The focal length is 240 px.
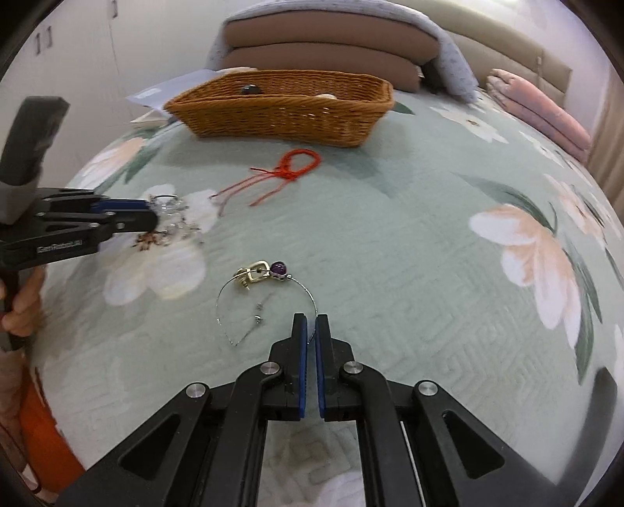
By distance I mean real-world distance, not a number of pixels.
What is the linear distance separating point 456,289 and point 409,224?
0.06 metres

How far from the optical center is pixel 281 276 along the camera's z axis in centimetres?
14.7

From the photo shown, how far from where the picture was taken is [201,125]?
251 mm

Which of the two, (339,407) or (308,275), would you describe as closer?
(339,407)

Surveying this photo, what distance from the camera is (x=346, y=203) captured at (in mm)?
190

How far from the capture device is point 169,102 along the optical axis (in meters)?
0.23

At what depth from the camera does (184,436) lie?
0.145 ft

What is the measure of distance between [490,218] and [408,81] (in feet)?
1.67

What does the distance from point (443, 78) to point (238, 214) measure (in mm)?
719

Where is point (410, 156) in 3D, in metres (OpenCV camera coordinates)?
(0.116, -0.121, 0.243)

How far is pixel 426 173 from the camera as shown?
22.3 centimetres

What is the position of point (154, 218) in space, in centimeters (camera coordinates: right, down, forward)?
(-12.9, -3.5, 16.6)

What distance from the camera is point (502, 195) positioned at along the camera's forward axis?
21.3 cm

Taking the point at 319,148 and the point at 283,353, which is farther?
the point at 319,148

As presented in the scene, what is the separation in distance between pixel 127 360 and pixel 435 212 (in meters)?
0.26

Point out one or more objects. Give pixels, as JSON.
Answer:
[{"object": "thin silver wire necklace", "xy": [269, 289]}]

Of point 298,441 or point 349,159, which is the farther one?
point 349,159

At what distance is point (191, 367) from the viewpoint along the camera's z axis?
114mm
